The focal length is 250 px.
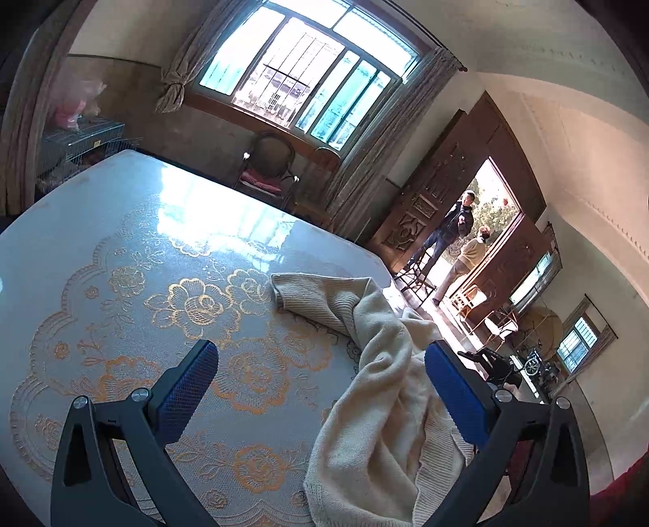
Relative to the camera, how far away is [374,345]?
36.7cm

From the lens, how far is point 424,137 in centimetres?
223.7

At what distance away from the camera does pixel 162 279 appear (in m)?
0.29

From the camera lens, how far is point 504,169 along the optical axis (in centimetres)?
250.5

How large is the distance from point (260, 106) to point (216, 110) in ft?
1.48

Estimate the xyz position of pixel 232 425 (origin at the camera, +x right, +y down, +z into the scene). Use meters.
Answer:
(-0.088, 0.156, 0.204)

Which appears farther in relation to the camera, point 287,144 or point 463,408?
point 287,144

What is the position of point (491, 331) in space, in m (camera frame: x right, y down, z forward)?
(2.557, 0.889, 2.964)

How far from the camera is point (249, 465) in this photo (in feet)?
0.58

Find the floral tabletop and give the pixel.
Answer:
(121,264)

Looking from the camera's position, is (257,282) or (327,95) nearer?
(257,282)

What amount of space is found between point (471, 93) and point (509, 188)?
5.096ft

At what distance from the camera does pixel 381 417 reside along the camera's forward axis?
262 millimetres

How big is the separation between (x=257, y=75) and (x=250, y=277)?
2419mm

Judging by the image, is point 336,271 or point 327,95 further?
point 327,95

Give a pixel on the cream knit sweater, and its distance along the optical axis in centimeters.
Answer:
(381, 389), 30.0 centimeters

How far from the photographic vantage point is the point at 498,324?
3264mm

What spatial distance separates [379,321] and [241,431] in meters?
0.28

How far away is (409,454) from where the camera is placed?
0.796 ft
